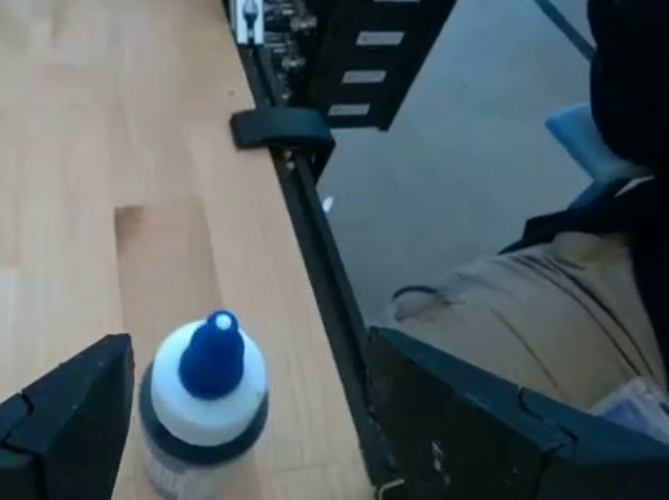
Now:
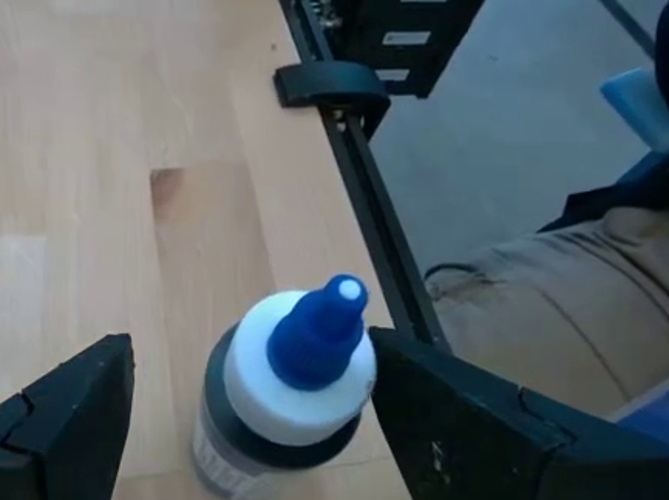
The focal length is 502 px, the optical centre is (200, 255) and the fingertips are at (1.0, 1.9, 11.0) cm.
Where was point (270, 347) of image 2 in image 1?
[179, 367]
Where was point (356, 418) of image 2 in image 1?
[257, 421]
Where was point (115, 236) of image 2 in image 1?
[80, 268]
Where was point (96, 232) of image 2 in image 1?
[64, 264]
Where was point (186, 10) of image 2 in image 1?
[152, 60]
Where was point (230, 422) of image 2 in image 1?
[158, 429]
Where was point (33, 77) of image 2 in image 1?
[10, 125]
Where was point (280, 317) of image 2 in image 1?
[186, 344]
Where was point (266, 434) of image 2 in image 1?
[184, 437]
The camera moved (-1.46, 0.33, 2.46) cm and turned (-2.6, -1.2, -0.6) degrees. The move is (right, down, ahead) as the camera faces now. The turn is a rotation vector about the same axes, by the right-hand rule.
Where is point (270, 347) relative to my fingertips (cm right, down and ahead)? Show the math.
Match in image 1: (179, 367)
Lens distortion: small
Without the rotation = (179, 367) rotated by (2.6, 1.2, 0.6) degrees = (189, 343)
Disparity in x = 189 - 270 = -81 px
Pixels from centre = 189 - 200 = -11 px
Depth = (focal length · move right - pixels from centre · move ahead) / disparity = (502 · (-1.46) - (-11) · 2.46) / (-81) = (-732.92 - (-27.06)) / (-81) = -705.86 / (-81) = 8.7 cm
Right of the camera = (x - centre x) · depth / focal length = (270 - 200) · 8.7 / 502 = 1.2 cm
Down from the camera = (y - centre y) · depth / focal length = (347 - 255) · 8.7 / 502 = 1.6 cm
From the fingertips = (right, down, depth) - fingertips = (1.2, 1.6, 8.7) - (1.0, 1.9, 11.0) = (0.2, -0.3, -2.3) cm
Between the fingers? maybe
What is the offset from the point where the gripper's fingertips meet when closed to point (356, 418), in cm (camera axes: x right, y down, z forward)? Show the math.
Match in image 1: (257, 421)
Lens distortion: small
Without the rotation = (257, 421) rotated by (2.6, 1.2, 0.6) degrees = (265, 397)
Disparity in x = 265 - 356 = -91 px
Pixels from centre = 265 - 200 = 65 px
Depth = (focal length · move right - pixels from centre · move ahead) / disparity = (502 · (-1.46) - 65 · 2.46) / (-91) = (-732.92 - 159.9) / (-91) = -892.82 / (-91) = 9.8 cm
Right of the camera = (x - centre x) · depth / focal length = (356 - 200) · 9.8 / 502 = 3.0 cm
Down from the camera = (y - centre y) · depth / focal length = (418 - 255) · 9.8 / 502 = 3.2 cm
From the fingertips = (right, down, depth) - fingertips = (3.0, 3.2, 9.8) - (1.0, 1.9, 11.0) = (2.0, 1.3, -1.2) cm
Between the fingers? maybe
